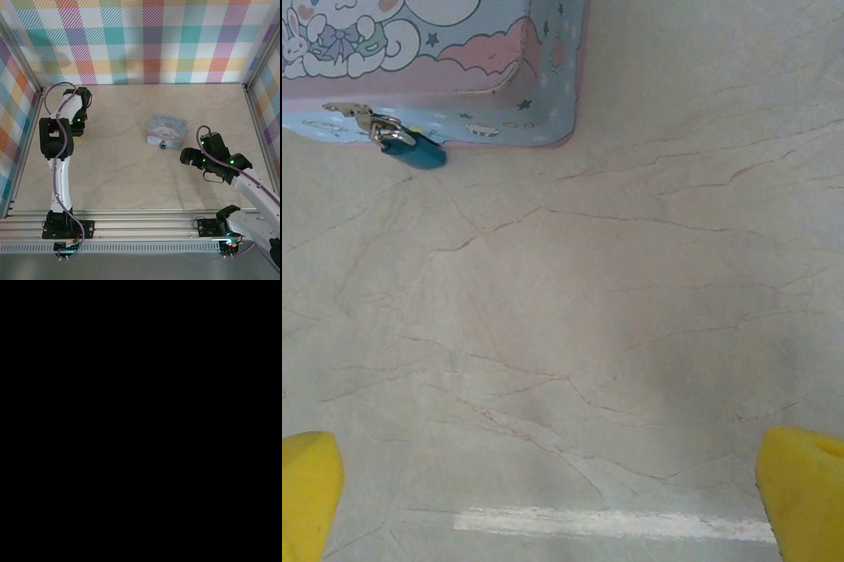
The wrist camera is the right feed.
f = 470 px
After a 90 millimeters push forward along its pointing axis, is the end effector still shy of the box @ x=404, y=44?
Yes
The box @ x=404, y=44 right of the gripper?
No
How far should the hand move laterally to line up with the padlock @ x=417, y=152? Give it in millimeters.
My estimate is 66 millimeters to the left.
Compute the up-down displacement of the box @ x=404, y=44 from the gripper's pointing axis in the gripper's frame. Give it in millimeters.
Estimate: 74 millimeters up.
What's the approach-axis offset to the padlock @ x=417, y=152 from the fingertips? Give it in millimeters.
176 millimeters in the pointing direction.
